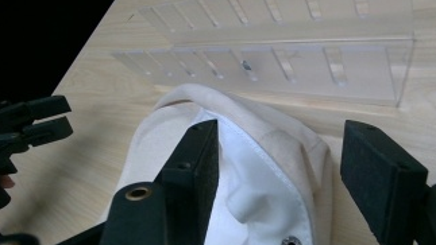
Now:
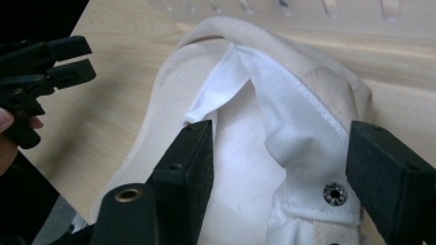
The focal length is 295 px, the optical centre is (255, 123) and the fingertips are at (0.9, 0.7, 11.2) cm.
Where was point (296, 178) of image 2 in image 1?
[256, 233]
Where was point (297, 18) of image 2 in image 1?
[262, 82]
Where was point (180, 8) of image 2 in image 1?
[157, 73]
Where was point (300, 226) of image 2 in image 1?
out of view
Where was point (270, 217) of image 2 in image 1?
out of view
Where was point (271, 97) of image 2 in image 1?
[233, 158]
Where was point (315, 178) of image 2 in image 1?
[273, 232]
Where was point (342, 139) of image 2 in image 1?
[293, 194]
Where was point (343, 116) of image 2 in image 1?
[294, 174]
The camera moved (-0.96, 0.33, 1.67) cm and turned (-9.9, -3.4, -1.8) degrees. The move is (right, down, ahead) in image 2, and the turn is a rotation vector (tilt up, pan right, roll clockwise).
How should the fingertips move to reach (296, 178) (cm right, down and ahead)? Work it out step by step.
In image 1: (256, 233)
Lens distortion: small
Corrected for the turn = (256, 233) rotated by (9.9, 3.4, 1.8) degrees = (271, 178)
Disparity in x = 271 - 296 = -25 px
Pixels from centre = 271 - 255 = 16 px
Depth = (focal length × move right - pixels from centre × move ahead) / disparity = (295 × (-0.96) - 16 × 1.67) / (-25) = (-283.2 - 26.72) / (-25) = -309.92 / (-25) = 12.4 cm
Right of the camera = (x - centre x) × depth / focal length = (296 - 255) × 12.4 / 295 = 1.7 cm
Down from the camera = (y - centre y) × depth / focal length = (178 - 123) × 12.4 / 295 = 2.3 cm
From the fingertips = (right, down, depth) - fingertips = (1.7, 2.3, 12.4) - (0.9, 0.7, 11.2) = (0.8, 1.6, 1.2) cm
If I closed now, would that point be between the fingertips? no
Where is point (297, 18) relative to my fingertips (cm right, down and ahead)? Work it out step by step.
In image 1: (262, 82)
Lens distortion: small
Corrected for the turn = (262, 82) rotated by (9.9, 3.4, 1.8) degrees = (282, 29)
Disparity in x = 282 - 297 = -15 px
Pixels from centre = 282 - 255 = 27 px
Depth = (focal length × move right - pixels from centre × move ahead) / disparity = (295 × (-0.96) - 27 × 1.67) / (-15) = (-283.2 - 45.09) / (-15) = -328.29 / (-15) = 21.9 cm
Right of the camera = (x - centre x) × depth / focal length = (297 - 255) × 21.9 / 295 = 3.1 cm
Down from the camera = (y - centre y) × depth / focal length = (18 - 123) × 21.9 / 295 = -7.8 cm
From the fingertips = (right, down, depth) - fingertips = (3.1, -7.8, 21.9) - (0.9, 0.7, 11.2) = (2.2, -8.5, 10.7) cm
If I closed now, would that point be between the fingertips? no
